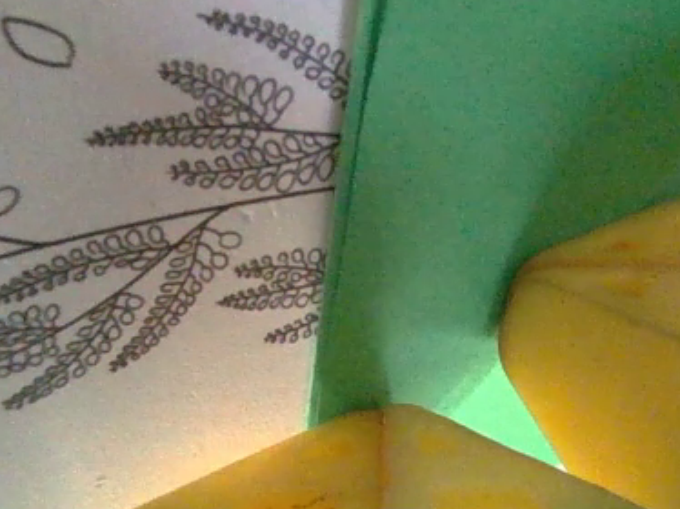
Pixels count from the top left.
(1) Distance of the surface at (x=162, y=302) from camera < 4.2 inches? (yes/no)
Solution: Yes
(2) How far back from the lens is the surface at (x=522, y=48), in inches? No need to be exact. Reply in plain English.
Solution: 3 inches from the camera.
(3) Please tell me the depth of the surface at (x=484, y=17) as seen from the camera. Answer in inches. No need to be exact. Reply in plain English.
Solution: Depth: 3 inches.
(4) Guess how far the surface at (x=120, y=359) is from the lens. Answer in inches. No need to be exact. Reply in plain English.
Solution: About 3 inches.
(5) How far does the surface at (x=495, y=468) lie from the point of view of this shot, in inches? No need to be exact. Reply in plain English.
Solution: That's 3 inches.
